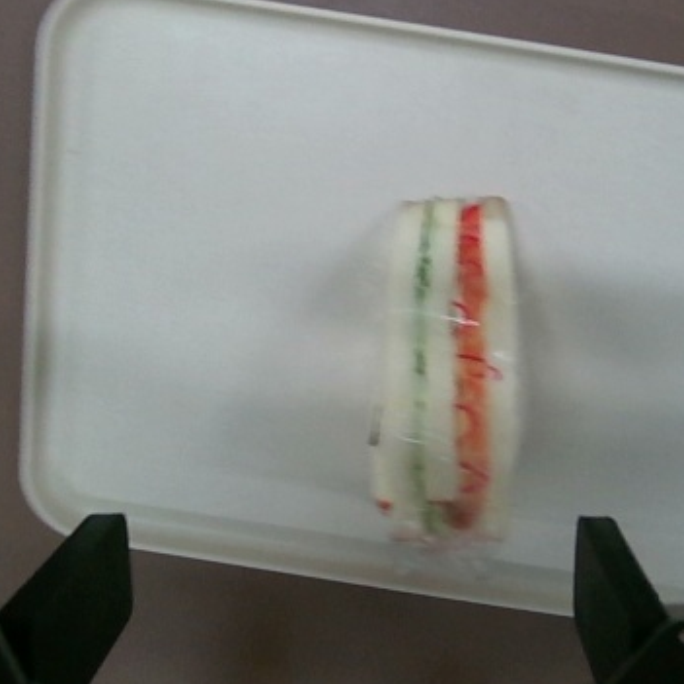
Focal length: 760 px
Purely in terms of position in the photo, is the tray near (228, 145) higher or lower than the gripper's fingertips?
higher
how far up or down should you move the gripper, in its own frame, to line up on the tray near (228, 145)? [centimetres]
8.4 cm up
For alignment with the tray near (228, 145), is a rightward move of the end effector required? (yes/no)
no
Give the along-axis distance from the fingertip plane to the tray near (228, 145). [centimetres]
about 19.4 cm
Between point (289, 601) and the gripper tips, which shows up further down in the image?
point (289, 601)
